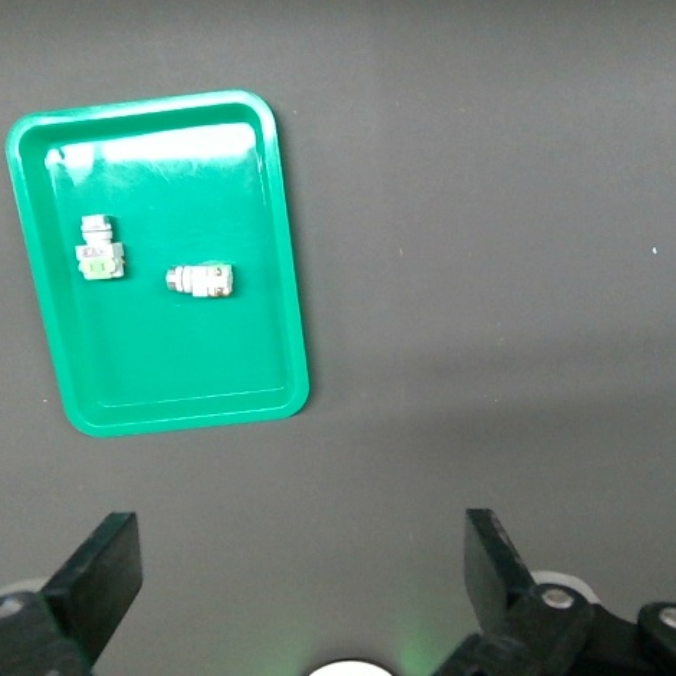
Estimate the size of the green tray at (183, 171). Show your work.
Real span ≈ 33.1 cm
Opposite edges: (137, 102), (177, 427)
Span in pixels = √((177 − 137)² + (427 − 102)²) = 327 px
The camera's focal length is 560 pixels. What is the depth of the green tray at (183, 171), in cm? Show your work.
Depth = focal length × real span / span in pixels = 560 × 33.1 / 327 = 56.7 cm
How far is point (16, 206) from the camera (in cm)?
57.6
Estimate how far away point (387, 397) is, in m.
0.622
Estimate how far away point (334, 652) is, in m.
0.697
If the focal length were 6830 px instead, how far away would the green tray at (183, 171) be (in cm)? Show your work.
Depth = focal length × real span / span in pixels = 6830 × 33.1 / 327 = 691.4 cm
